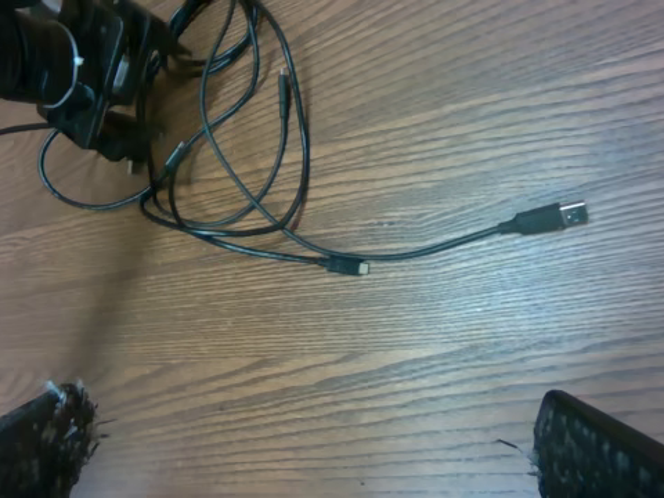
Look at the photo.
proximity winner the spot at (231, 251) vs the spot at (33, 119): The spot at (231, 251)
camera proximity the spot at (592, 32) vs the spot at (105, 441): The spot at (592, 32)
the spot at (11, 213) depth (from camera): 524 mm
the spot at (248, 419) distance from lens: 349 mm
Distance (the spot at (11, 213), the spot at (33, 119)): 117 mm
